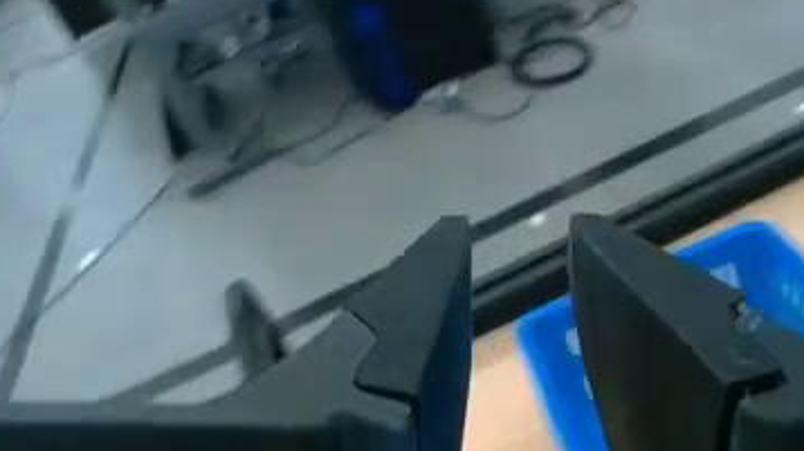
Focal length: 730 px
Cam view up-or-down from the tool axis for the blue basket at pixel (746, 254):
down
left or right from the jaws to the blue basket at pixel (746, 254):
right
